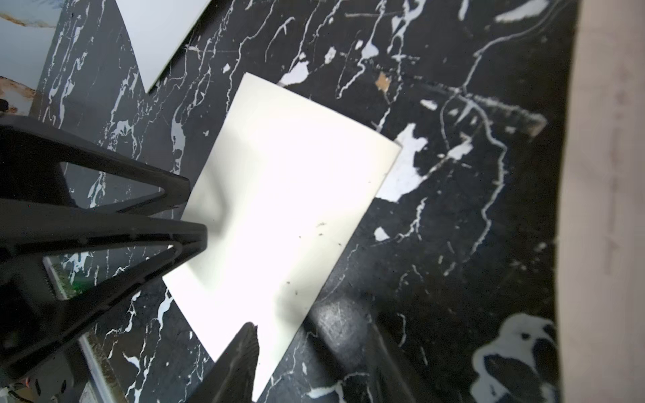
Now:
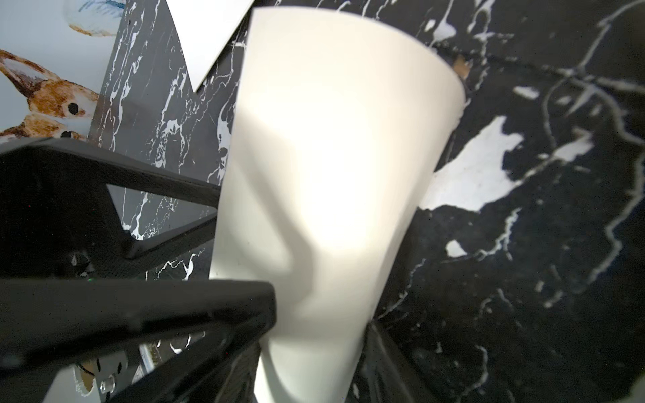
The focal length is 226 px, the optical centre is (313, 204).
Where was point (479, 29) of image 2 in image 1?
[395, 51]
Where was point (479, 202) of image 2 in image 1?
[397, 194]
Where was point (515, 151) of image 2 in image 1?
[422, 152]
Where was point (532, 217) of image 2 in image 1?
[434, 205]
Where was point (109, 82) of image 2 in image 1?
[48, 77]
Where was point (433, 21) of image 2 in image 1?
[362, 42]
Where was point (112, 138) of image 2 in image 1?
hidden
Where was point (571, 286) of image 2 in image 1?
[461, 257]
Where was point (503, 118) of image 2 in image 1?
[413, 125]
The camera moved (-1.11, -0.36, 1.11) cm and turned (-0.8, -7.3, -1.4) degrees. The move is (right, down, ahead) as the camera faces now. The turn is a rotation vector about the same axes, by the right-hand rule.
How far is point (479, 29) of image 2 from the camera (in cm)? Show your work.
In image 1: (395, 51)
Lens distortion: small, but non-square pixels can throw off triangulation
Depth: about 8.6 cm
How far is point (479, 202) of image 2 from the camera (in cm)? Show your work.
In image 1: (397, 194)
Lens distortion: small
Corrected for the turn = (397, 194) rotated by (0.8, 7.3, 1.4) degrees = (432, 193)
Disparity in x = 432 - 479 = -47 px
Pixels from centre = 432 - 313 = 119 px
Depth = (focal length * move right - pixels from centre * move ahead) / disparity = (226 * (-1.11) - 119 * 1.11) / (-47) = (-250.86 - 132.09) / (-47) = -382.95 / (-47) = 8.1 cm
